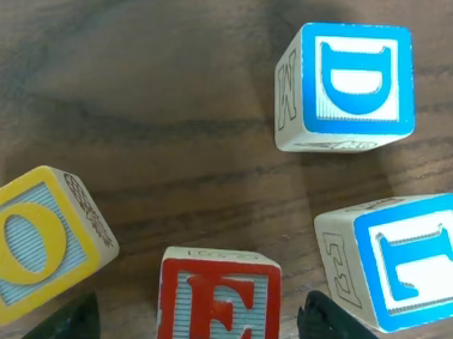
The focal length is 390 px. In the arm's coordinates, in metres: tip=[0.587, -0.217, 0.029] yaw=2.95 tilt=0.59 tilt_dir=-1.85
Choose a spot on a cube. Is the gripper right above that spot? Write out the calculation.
Cube: pixel (219, 283)
Going straight down, the gripper lands at: (193, 313)
Gap right in the picture ≈ 0.006 m
Gap up in the picture ≈ 0.007 m
Picture right, in the arm's axes = (cos(yaw), sin(yaw)) = (cos(2.95), sin(2.95)) = (-0.982, 0.190)
Picture up, in the arm's axes = (-sin(yaw), cos(yaw)) = (-0.190, -0.982)
Move = gap right × picture right + gap up × picture up = 0.006 × (-0.982, 0.190) + 0.007 × (-0.190, -0.982) = (-0.007, -0.006) m
New position = tip + move = (0.587, -0.217) + (-0.007, -0.006) = (0.580, -0.223) m
Length of the move = √((-0.007)² + (-0.006)²) = 0.009 m
Lined up (within 0.02 m)? 0.009 < 0.02, so yes
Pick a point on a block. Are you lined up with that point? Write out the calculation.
Block: pixel (32, 241)
Going straight down, the gripper lands at: (193, 313)
Gap right in the picture ≈ -0.039 m
Gap up in the picture ≈ 0.017 m
Picture right, in the arm's axes = (cos(yaw), sin(yaw)) = (cos(2.95), sin(2.95)) = (-0.982, 0.190)
Picture up, in the arm's axes = (-sin(yaw), cos(yaw)) = (-0.190, -0.982)
Move = gap right × picture right + gap up × picture up = -0.039 × (-0.982, 0.190) + 0.017 × (-0.190, -0.982) = (0.035, -0.024) m
New position = tip + move = (0.587, -0.217) + (0.035, -0.024) = (0.622, -0.241) m
Length of the move = √(0.035² + (-0.024)²) = 0.042 m
Lined up (within 0.02 m)? 0.042 ≥ 0.02, so no
